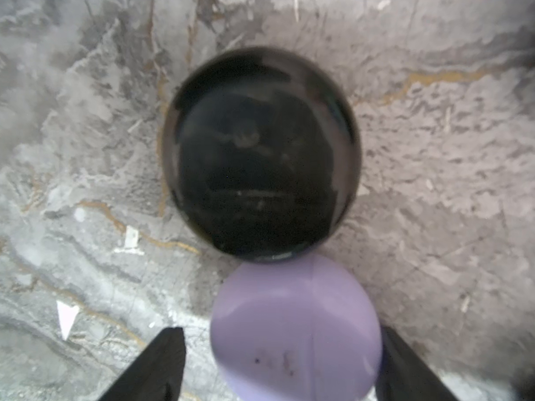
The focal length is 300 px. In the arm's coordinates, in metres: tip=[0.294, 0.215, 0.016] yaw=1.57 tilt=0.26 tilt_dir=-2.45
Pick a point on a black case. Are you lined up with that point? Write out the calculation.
Black case: at (263, 152)
Spot straight below the gripper: (281, 342)
Error right in the image ≈ -0.002 m
Error up in the image ≈ 0.061 m
Image right, in the arm's axes = (cos(yaw), sin(yaw)) = (cos(1.57), sin(1.57)) = (0.001, 1.000)
Image up, in the arm's axes = (-sin(yaw), cos(yaw)) = (-1.000, 0.001)
Move = error right · image right + error up · image up = -0.002 · (0.001, 1.000) + 0.061 · (-1.000, 0.001) = (-0.061, -0.002) m
New position = tip + move = (0.294, 0.215) + (-0.061, -0.002) = (0.233, 0.213) m
Distance to move = √((-0.061)² + (-0.002)²) = 0.061 m
Lined up (within 0.02 m)? 0.061 ≥ 0.02, so no
